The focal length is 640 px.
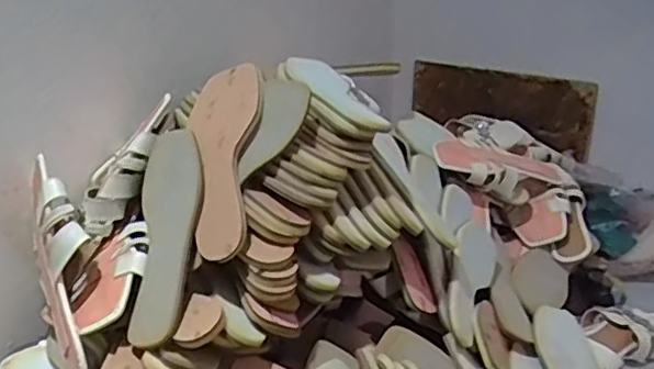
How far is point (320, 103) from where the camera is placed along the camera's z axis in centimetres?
70.9

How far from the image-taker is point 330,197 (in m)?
0.661

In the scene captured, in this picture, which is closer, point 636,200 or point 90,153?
point 90,153

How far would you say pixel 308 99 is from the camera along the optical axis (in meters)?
0.708

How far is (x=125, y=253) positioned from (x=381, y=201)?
27.6 centimetres

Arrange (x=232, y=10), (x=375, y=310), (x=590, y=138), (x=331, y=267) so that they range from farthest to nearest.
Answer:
(x=590, y=138)
(x=232, y=10)
(x=375, y=310)
(x=331, y=267)

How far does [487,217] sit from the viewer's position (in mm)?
971

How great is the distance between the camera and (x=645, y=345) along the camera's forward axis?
0.857 metres

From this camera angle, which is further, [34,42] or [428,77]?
[428,77]

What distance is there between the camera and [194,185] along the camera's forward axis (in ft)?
2.133

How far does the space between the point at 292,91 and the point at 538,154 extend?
0.513 metres

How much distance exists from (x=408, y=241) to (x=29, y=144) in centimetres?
44.4

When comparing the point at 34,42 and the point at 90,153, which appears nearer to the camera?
the point at 34,42

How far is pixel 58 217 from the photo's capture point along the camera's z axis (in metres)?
0.632

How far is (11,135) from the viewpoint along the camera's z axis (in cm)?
66.7

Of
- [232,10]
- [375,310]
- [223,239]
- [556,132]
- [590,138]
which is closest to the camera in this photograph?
[223,239]

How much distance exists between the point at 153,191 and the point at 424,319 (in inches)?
13.66

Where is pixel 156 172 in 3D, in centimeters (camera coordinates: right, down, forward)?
(-18.4, -1.2, 69.4)

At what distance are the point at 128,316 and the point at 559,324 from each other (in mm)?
533

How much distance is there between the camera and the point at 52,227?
635mm

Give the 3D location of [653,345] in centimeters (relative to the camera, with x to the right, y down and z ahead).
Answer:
(43.3, 21.3, 85.5)

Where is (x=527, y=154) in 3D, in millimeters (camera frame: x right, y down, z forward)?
(319, -48, 1025)

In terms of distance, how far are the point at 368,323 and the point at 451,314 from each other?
112mm
